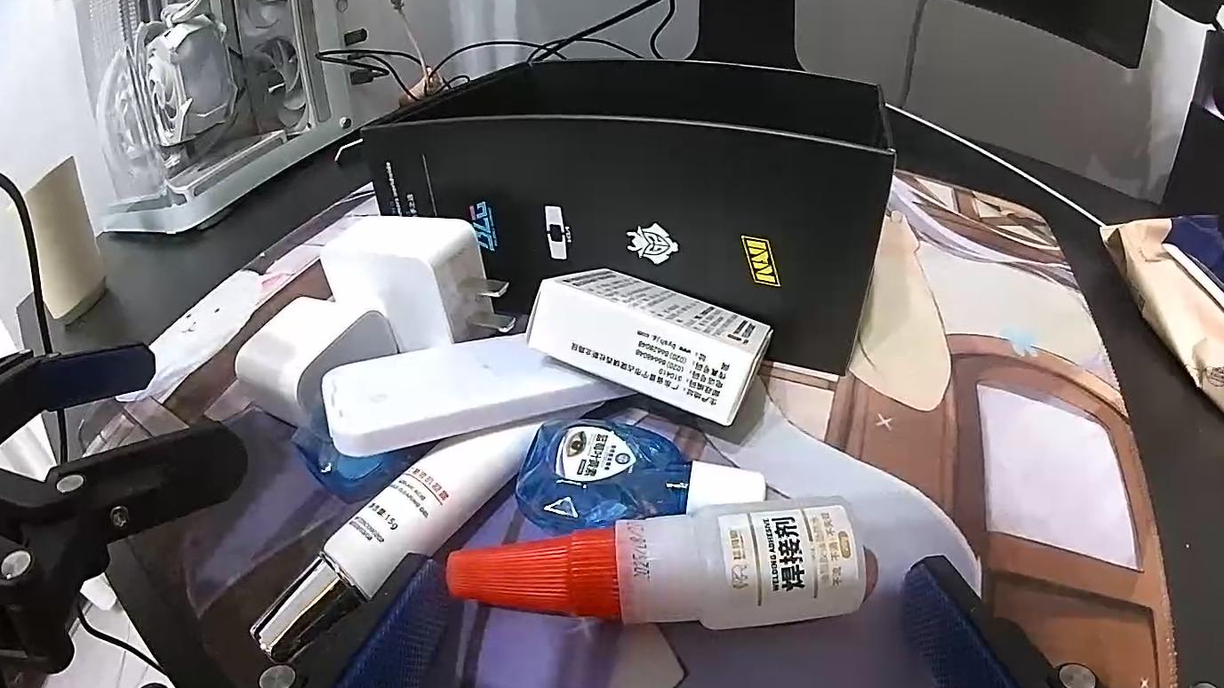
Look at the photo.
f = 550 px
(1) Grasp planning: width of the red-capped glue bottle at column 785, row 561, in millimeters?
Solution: 20 mm
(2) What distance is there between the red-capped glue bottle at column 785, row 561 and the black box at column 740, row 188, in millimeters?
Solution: 94 mm
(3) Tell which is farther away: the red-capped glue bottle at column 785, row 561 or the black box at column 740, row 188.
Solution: the black box
